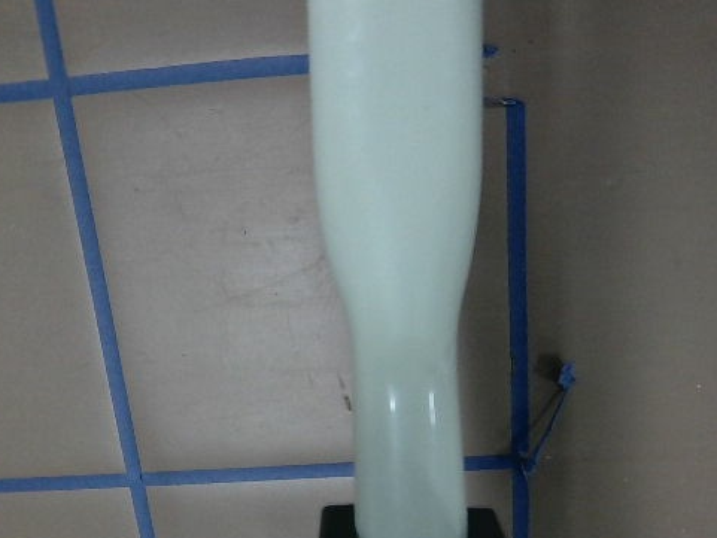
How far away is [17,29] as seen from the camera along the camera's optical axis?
0.37 m

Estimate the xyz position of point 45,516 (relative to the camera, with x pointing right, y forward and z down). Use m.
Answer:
(-0.204, 0.445, 0.161)

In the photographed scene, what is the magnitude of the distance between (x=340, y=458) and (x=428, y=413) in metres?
0.29

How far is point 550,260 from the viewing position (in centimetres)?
38.5

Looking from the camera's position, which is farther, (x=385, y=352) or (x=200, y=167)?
(x=200, y=167)

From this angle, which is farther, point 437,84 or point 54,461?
point 54,461

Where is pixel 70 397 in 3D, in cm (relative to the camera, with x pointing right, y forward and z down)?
(-17.7, 42.3, 7.9)

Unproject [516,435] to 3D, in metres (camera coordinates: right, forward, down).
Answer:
(0.095, 0.412, 0.101)

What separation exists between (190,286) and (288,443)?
11.3 centimetres

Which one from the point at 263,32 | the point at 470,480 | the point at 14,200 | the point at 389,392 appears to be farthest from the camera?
the point at 470,480

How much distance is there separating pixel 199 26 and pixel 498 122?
16.4cm

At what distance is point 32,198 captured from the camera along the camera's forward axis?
393 mm

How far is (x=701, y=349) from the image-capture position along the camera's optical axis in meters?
0.39

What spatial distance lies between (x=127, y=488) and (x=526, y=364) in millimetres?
262

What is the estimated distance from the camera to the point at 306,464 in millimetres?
425

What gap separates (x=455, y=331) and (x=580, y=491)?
0.31 m

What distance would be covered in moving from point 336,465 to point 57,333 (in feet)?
0.61

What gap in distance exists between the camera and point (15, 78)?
37.8 cm

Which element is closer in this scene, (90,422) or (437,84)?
(437,84)

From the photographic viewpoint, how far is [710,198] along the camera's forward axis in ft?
1.22

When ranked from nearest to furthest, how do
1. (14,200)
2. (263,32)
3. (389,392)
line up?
(389,392), (263,32), (14,200)

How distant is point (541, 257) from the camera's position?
385 mm

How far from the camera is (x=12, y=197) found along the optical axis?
1.292 ft
